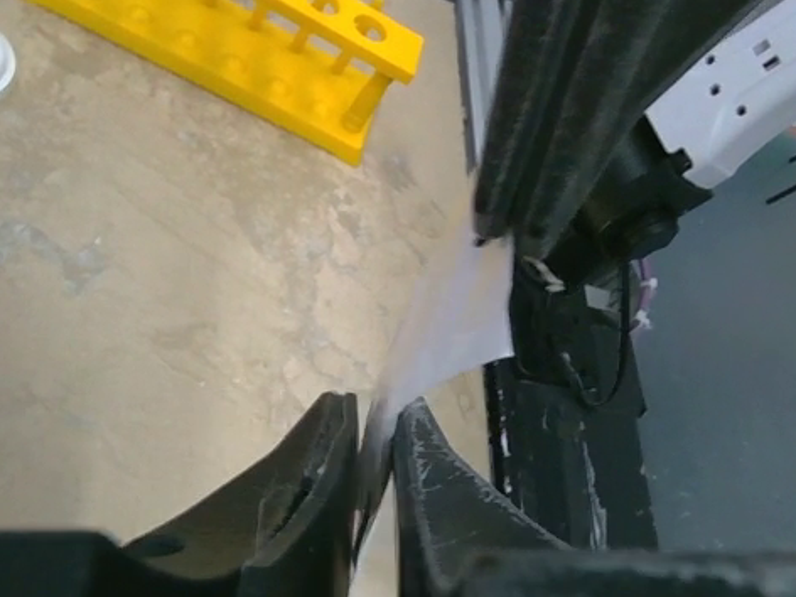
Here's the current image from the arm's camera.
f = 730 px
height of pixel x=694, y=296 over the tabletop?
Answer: 0 millimetres.
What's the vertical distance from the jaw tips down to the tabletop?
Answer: 230 millimetres.
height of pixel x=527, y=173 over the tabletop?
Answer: 300 millimetres.
